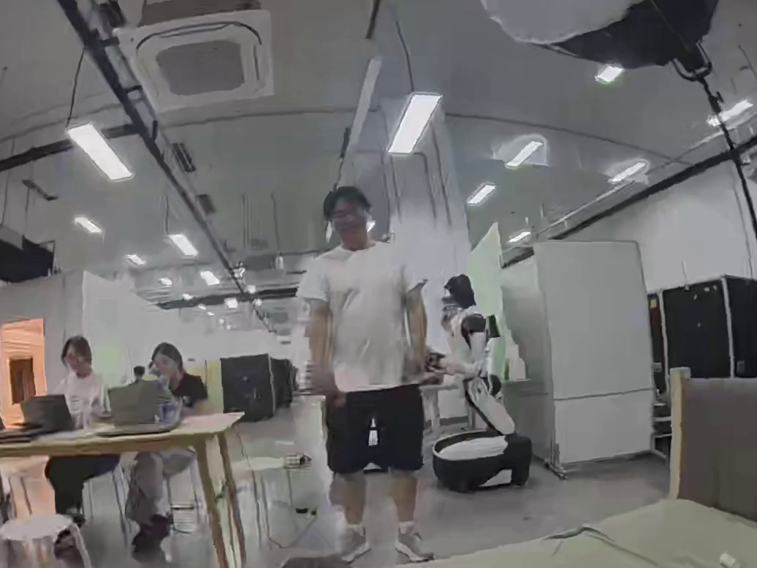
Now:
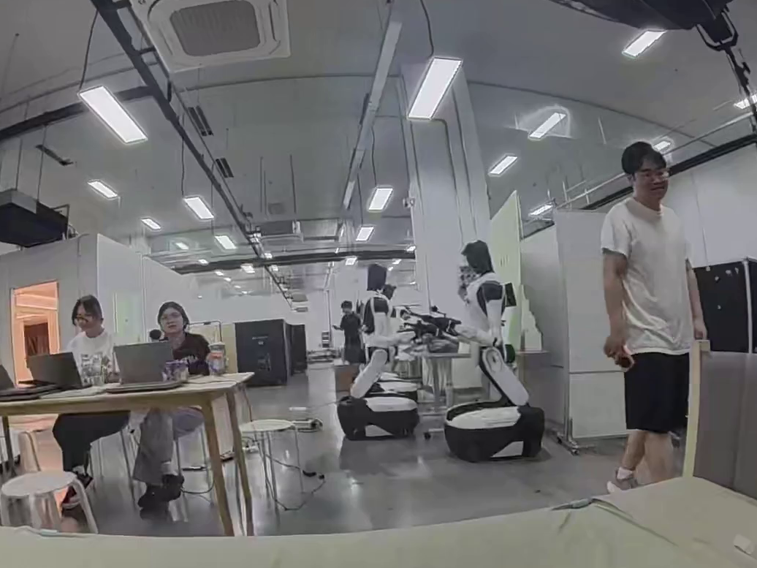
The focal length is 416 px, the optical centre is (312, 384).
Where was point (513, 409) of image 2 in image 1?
[500, 438]
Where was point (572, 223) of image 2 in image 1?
[551, 251]
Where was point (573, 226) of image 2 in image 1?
[552, 255]
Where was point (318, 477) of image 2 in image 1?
[310, 513]
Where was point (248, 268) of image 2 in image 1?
[231, 303]
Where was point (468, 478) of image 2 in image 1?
[458, 509]
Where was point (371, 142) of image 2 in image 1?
[352, 177]
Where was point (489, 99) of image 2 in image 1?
[467, 131]
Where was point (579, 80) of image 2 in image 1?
[555, 108]
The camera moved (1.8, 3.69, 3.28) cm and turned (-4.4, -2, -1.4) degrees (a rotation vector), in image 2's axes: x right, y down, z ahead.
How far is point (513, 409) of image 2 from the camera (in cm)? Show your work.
Match in image 1: (500, 438)
Lens distortion: too large to triangulate
Estimated depth ≈ 267.8 cm
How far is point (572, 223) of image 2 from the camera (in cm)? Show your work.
Match in image 1: (551, 251)
Lens distortion: too large to triangulate
Estimated depth ≈ 249.5 cm
